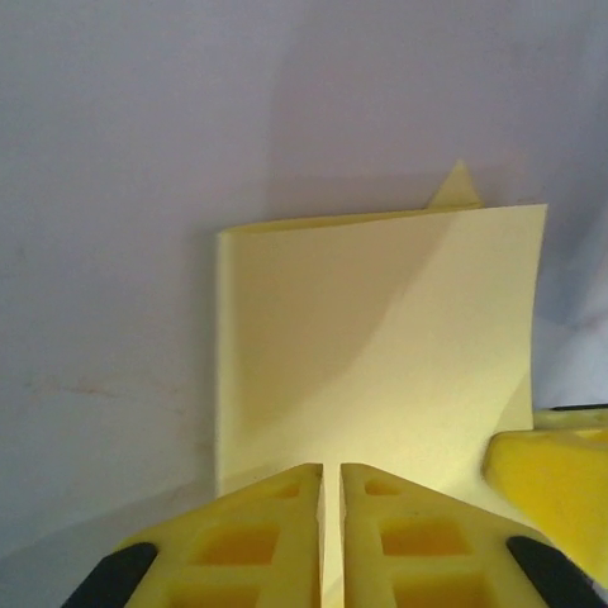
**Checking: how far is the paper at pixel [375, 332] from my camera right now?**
10.7 cm.

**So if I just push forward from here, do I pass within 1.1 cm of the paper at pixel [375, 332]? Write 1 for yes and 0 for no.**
0

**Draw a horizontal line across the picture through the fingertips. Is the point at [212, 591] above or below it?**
Below.

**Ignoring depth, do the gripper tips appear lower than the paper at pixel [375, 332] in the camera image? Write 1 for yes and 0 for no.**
1.

